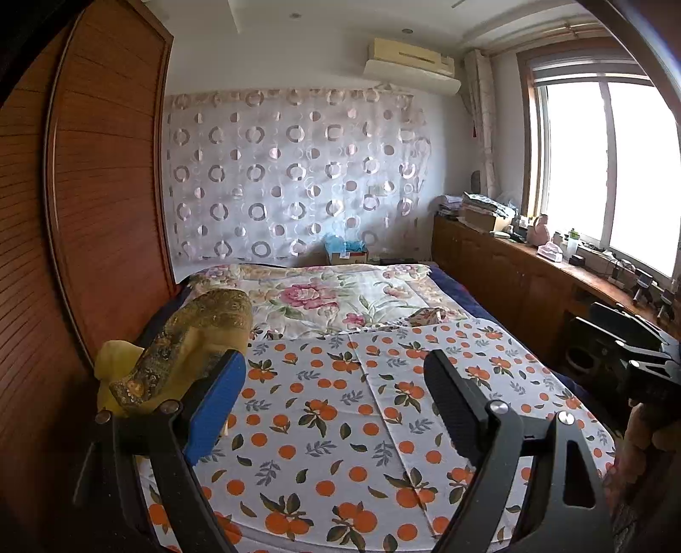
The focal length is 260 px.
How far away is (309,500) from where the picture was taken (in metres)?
0.20

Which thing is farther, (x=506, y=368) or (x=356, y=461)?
(x=506, y=368)

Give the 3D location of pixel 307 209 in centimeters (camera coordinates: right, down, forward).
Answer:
(-20.5, -61.9, 202.6)

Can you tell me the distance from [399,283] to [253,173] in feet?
4.49

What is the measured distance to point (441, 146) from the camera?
1985 mm

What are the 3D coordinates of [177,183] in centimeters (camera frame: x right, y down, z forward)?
(-124.5, -82.4, 172.4)

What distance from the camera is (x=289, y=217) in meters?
2.02

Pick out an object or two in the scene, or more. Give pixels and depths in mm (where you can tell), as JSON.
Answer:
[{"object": "long wooden cabinet", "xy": [511, 264], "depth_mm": 1414}, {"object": "yellow-olive patterned garment", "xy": [192, 340], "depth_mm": 365}, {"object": "floral quilt", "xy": [324, 294], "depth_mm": 1233}, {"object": "wooden wardrobe", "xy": [98, 192]}]

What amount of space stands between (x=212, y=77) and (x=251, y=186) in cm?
104.6

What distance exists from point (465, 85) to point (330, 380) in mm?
2631

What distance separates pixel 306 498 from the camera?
208 mm

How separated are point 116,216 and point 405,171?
2052 mm

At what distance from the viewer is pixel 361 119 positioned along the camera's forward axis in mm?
1789

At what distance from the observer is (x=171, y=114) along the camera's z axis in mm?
1475

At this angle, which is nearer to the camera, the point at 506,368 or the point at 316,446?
the point at 316,446

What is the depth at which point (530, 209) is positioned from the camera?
156.5 centimetres

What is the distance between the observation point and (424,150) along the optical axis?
1.97m

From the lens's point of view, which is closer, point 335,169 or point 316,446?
point 316,446
